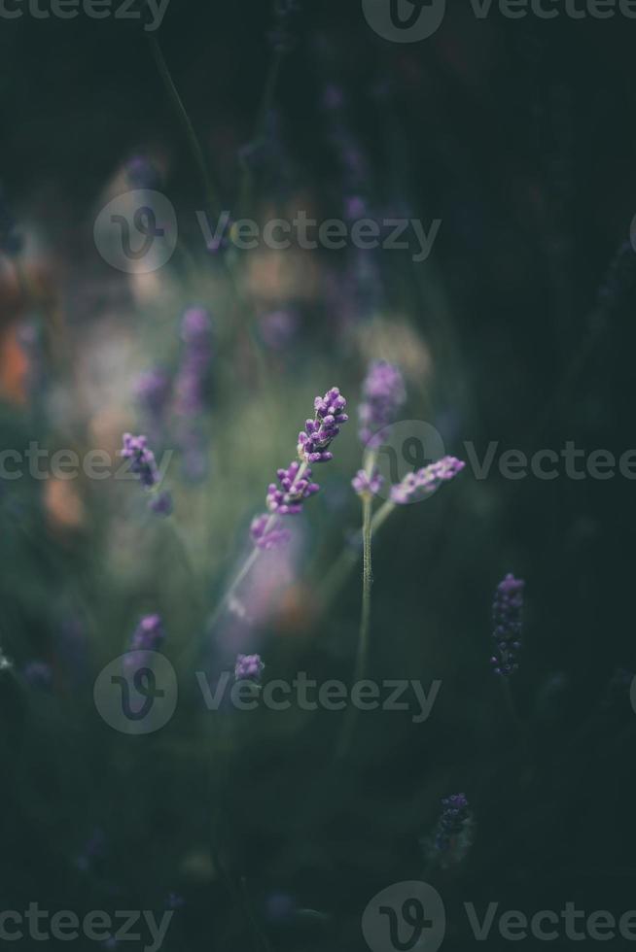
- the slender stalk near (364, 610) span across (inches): 0.1
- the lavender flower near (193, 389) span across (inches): 0.4
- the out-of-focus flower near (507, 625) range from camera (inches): 10.1
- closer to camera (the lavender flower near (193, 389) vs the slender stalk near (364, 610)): slender stalk
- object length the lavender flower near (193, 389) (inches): 2.2
